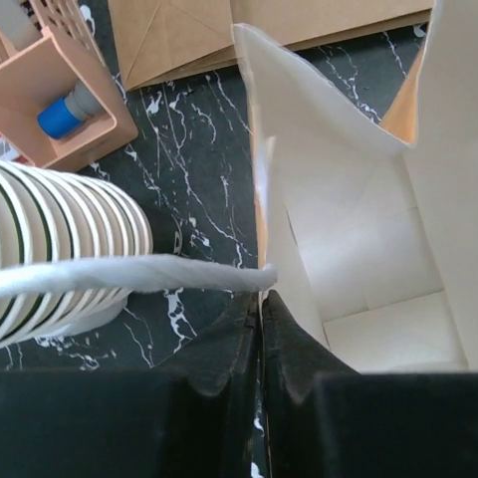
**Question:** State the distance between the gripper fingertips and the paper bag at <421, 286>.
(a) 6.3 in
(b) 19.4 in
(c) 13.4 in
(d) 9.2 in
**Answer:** (d)

